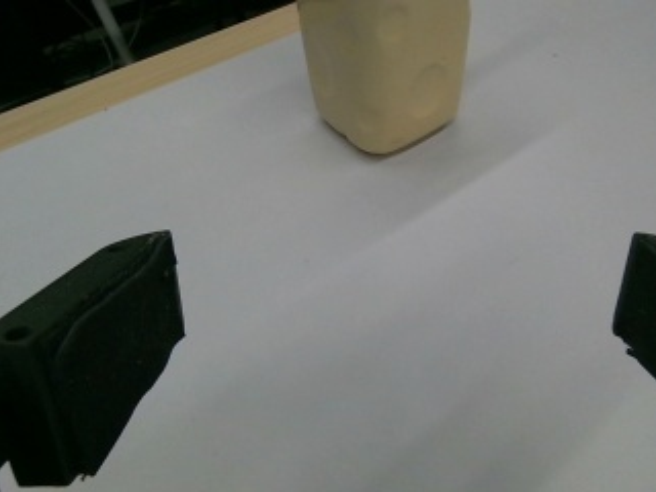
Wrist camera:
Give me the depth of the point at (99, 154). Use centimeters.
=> 32.8 cm
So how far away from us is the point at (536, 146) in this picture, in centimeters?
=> 27.9 cm
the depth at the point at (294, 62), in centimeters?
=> 37.4 cm
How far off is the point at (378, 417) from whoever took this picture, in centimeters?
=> 18.9 cm
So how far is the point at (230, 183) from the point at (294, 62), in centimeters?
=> 14.4 cm
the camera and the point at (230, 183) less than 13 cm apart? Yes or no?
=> no
